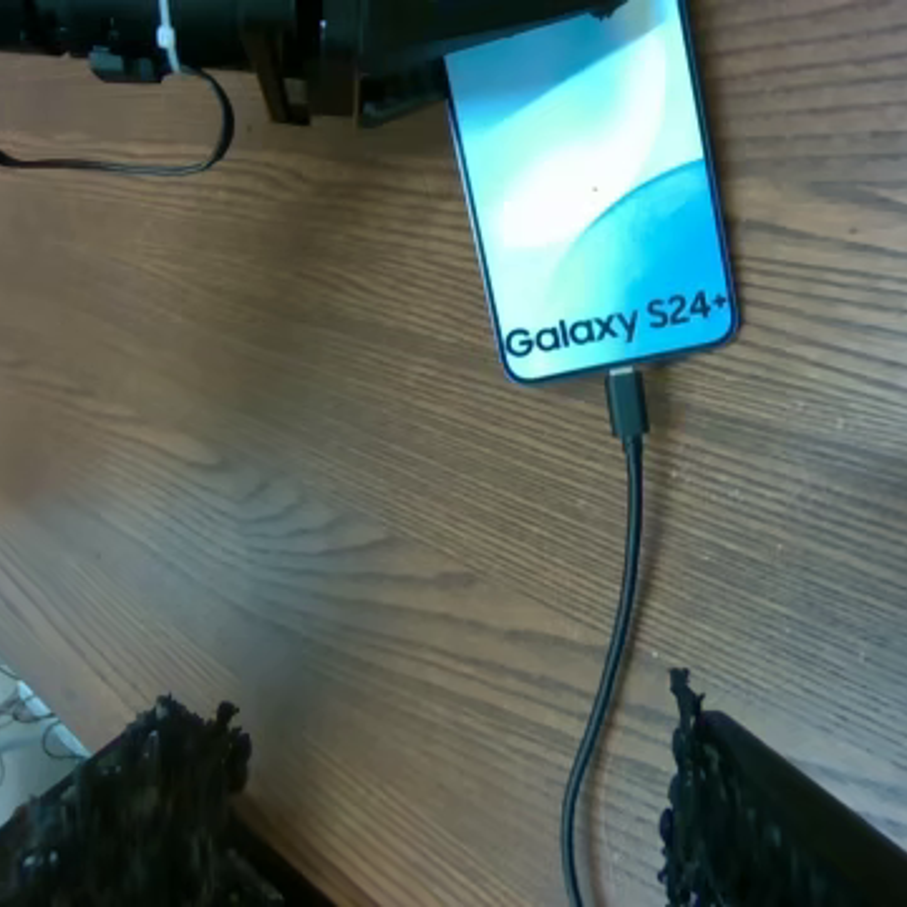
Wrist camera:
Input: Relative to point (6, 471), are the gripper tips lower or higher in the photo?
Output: lower
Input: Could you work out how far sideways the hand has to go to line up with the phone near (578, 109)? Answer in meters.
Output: right: 0.038
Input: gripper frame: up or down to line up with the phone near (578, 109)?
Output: up
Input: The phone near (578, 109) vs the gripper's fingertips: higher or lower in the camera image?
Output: higher
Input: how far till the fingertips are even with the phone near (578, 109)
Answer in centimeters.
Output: 21.1
